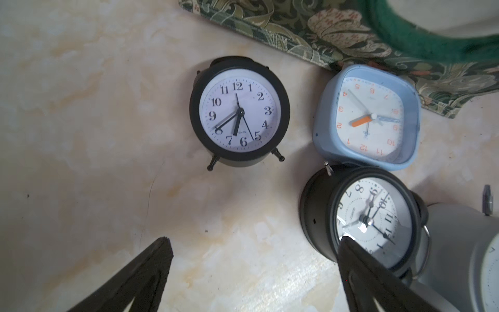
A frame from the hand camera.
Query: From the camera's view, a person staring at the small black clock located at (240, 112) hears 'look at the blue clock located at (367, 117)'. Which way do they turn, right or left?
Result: right
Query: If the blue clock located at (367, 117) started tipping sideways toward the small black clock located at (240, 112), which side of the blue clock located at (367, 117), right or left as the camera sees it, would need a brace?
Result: left
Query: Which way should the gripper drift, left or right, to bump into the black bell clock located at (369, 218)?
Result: right
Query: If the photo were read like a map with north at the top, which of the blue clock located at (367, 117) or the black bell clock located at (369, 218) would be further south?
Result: the black bell clock
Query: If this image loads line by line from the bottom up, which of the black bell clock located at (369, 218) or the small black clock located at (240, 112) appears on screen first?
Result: the black bell clock
